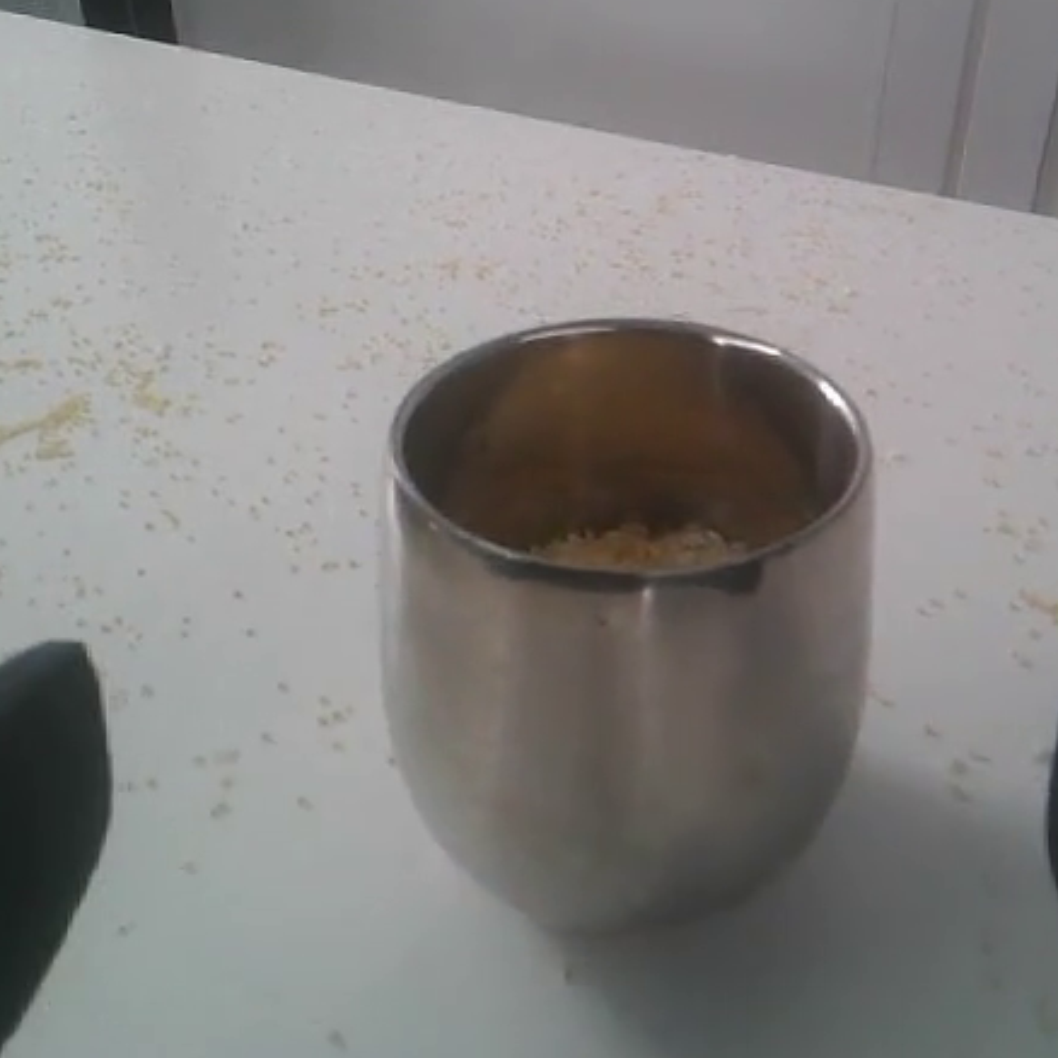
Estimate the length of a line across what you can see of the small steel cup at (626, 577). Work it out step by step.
True size ≈ 9.2 cm
Endpoints: (626, 322), (626, 926)
Size in pixels = 926 - 322 = 604 px
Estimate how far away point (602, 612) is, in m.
0.14
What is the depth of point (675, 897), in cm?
16.6
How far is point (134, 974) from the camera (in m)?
0.18
